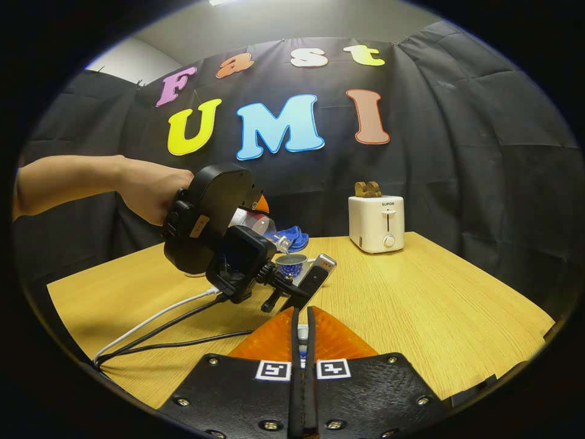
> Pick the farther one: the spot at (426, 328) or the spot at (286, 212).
The spot at (286, 212).
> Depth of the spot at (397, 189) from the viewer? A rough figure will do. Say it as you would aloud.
Six hundred eighty-six millimetres.
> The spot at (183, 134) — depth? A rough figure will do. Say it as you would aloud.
Seven hundred thirty-nine millimetres.
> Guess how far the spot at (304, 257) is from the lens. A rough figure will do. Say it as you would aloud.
Three hundred fifty-two millimetres.
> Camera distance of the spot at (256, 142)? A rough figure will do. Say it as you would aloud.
Seven hundred twenty-one millimetres.
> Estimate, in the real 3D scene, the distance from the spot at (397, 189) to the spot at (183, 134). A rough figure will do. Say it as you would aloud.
Nine hundred ninety-one millimetres.
